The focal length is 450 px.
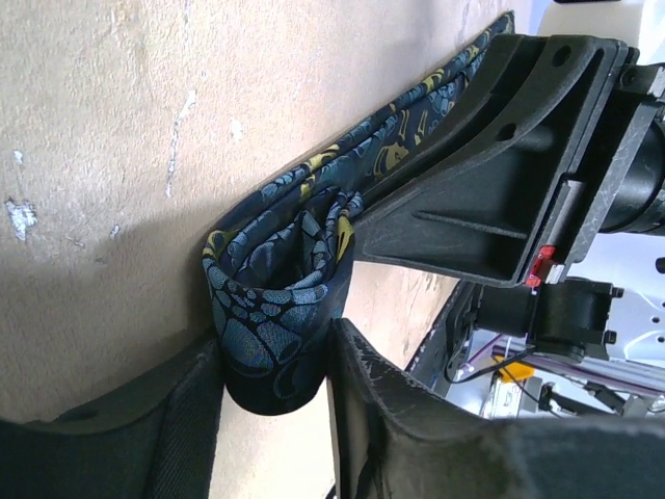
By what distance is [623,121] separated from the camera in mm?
171

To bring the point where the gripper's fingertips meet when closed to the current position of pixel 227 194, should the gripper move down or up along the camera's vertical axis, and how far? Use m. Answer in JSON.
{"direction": "up", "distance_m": 0.044}

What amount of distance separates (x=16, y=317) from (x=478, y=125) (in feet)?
0.594

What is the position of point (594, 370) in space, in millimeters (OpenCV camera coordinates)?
(429, 199, 749)

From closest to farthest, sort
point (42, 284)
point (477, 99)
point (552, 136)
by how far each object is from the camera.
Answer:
point (42, 284) → point (552, 136) → point (477, 99)

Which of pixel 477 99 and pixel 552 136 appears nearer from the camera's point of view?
pixel 552 136

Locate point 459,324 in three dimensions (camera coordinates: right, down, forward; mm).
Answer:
(137, 81, 489)

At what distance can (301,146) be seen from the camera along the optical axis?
0.178 metres

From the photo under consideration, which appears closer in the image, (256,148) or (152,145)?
(152,145)

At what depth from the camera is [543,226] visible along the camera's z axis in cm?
18.4

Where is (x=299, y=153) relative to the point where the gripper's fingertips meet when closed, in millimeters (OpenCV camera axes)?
(3, -64, 30)

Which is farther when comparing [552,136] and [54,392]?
[552,136]

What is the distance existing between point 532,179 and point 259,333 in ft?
0.421

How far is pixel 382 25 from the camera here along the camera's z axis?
0.729 ft

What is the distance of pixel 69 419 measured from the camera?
0.071 metres

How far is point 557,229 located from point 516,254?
0.018 m

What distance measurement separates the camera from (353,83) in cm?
20.7

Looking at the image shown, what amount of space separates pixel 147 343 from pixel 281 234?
0.059 m

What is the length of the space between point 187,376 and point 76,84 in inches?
2.68

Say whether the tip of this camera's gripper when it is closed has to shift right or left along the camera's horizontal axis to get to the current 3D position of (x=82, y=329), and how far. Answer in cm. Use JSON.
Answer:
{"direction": "left", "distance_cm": 4.5}

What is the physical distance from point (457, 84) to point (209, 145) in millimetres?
257

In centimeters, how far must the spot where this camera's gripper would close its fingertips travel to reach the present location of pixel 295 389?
2.0

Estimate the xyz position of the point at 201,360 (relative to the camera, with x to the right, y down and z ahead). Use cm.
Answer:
(-3.2, 2.7, 10.6)

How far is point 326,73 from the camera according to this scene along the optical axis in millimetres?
184

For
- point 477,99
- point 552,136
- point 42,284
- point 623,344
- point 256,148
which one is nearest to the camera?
point 42,284

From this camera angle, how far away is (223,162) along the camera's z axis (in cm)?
14.0

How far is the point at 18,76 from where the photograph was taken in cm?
8.4
